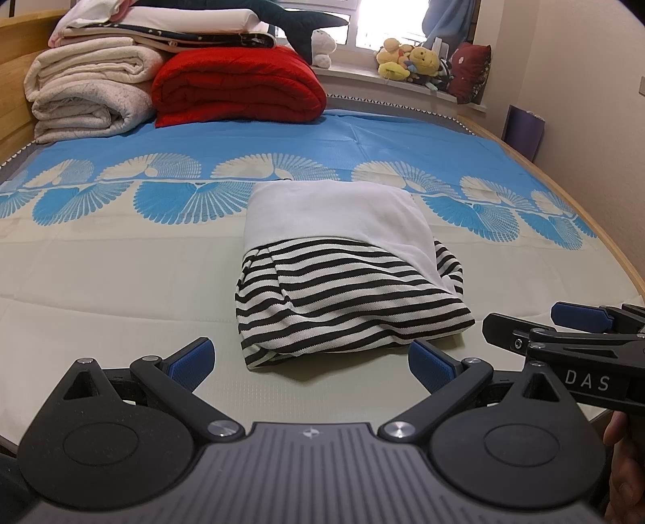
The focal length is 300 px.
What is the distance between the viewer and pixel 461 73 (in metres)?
1.21

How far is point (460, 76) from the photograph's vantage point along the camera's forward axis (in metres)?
1.23

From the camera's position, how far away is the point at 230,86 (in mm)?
773

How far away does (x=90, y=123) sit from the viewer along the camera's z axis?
72.5 cm

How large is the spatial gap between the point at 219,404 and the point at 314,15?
1.15 metres

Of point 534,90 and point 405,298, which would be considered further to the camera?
point 534,90

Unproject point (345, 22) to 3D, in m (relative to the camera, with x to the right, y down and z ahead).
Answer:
(0.110, -0.860, 0.776)

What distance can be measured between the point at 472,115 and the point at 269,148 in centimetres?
129.6

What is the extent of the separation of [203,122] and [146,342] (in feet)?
2.62

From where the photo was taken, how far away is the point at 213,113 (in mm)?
836

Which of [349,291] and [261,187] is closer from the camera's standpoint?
[349,291]

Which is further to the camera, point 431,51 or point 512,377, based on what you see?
point 431,51

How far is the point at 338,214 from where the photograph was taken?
0.37 m

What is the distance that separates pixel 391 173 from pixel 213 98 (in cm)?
61.0

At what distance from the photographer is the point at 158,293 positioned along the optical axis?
0.35 m

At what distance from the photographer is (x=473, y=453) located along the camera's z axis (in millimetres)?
46

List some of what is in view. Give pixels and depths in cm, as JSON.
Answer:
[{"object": "red quilt", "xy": [237, 89], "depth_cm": 79.2}]

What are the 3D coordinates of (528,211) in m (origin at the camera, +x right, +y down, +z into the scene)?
(0.594, -0.159, 0.659)
